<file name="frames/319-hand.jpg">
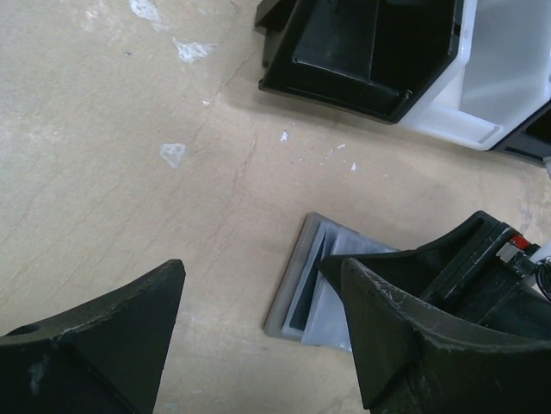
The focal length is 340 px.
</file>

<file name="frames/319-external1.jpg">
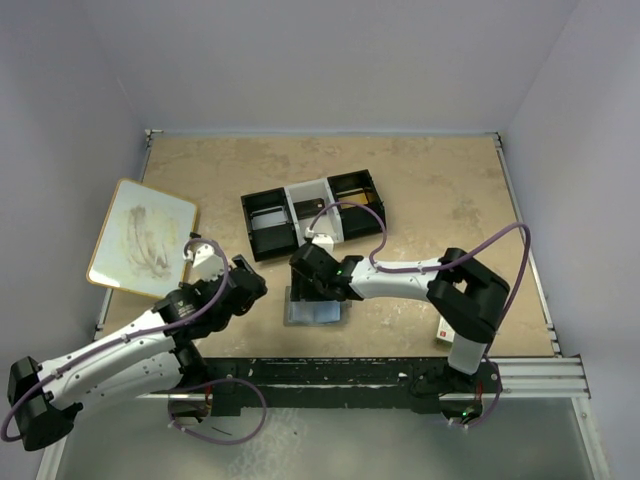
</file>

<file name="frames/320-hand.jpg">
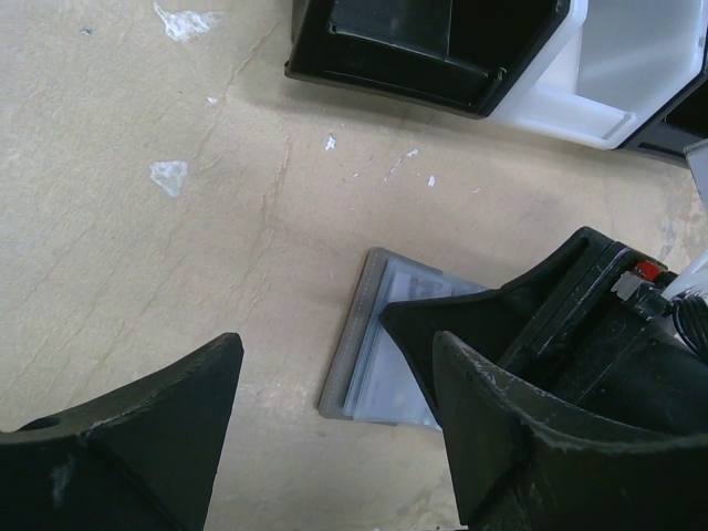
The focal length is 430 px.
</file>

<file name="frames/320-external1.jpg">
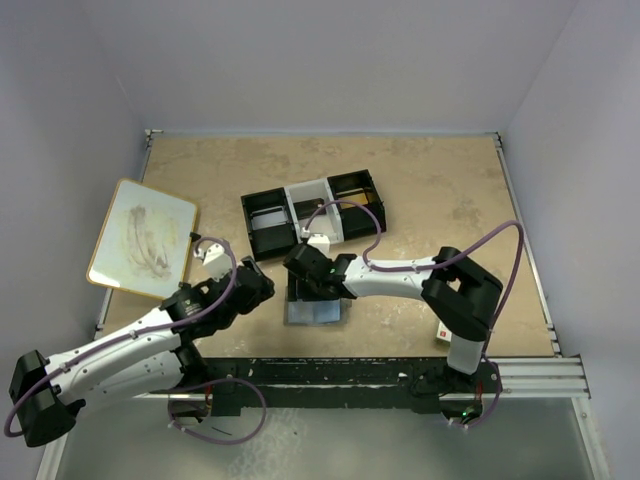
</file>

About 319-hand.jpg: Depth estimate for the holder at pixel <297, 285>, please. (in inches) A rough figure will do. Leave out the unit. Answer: 10
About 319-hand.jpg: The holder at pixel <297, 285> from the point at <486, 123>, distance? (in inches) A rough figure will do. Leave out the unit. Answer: 9
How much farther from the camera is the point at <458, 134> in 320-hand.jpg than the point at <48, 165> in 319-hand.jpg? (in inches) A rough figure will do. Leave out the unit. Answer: 3
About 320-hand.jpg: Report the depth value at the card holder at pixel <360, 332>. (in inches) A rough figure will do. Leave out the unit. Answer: 10
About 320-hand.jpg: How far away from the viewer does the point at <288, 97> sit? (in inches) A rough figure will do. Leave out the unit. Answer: 9
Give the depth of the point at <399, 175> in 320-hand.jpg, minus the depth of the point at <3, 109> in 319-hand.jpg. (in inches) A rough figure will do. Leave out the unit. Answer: 3
